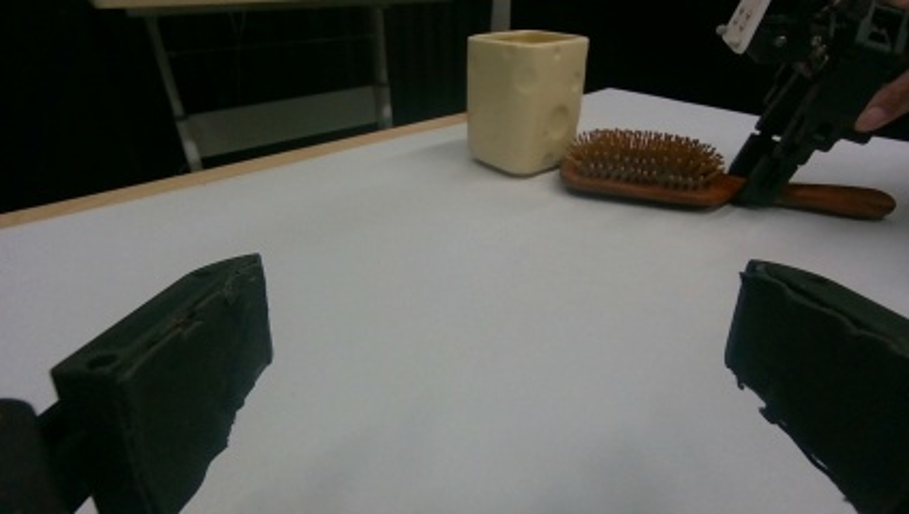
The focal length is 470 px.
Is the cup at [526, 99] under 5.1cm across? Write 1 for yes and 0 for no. 0
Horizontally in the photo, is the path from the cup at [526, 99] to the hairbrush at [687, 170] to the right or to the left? right
